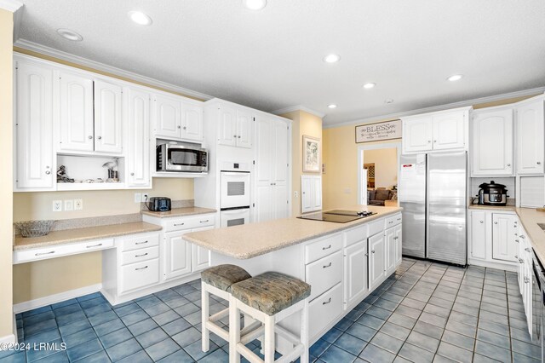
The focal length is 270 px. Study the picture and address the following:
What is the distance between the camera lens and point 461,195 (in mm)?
3943

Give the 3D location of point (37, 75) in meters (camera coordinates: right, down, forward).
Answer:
(-2.11, -0.95, 2.41)

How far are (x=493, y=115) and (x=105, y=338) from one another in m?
5.42

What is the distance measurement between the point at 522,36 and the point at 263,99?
3015mm

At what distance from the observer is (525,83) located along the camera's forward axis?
3.59m

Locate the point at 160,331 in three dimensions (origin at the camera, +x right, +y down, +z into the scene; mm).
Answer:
(-959, 1279, 2293)

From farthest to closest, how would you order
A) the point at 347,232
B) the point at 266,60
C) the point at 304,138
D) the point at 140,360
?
the point at 304,138 → the point at 266,60 → the point at 347,232 → the point at 140,360

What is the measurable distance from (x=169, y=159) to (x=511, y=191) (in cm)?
496

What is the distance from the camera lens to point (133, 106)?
9.89 feet

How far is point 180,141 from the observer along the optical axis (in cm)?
353

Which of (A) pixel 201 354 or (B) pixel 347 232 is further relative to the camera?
(B) pixel 347 232

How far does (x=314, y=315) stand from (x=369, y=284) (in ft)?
3.36

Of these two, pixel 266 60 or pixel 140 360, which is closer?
pixel 140 360

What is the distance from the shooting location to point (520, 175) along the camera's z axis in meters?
3.76

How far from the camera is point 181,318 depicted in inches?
98.6

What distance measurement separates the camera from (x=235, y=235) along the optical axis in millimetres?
1929

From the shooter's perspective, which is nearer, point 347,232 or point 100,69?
point 347,232

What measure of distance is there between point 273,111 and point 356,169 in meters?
2.20

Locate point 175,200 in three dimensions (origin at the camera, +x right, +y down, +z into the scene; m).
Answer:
(-1.35, 0.27, 3.73)

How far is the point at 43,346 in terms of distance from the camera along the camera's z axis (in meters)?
2.08

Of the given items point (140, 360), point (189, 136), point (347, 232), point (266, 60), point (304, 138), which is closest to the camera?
point (140, 360)

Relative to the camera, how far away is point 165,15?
2.13 meters

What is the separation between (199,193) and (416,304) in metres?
2.96
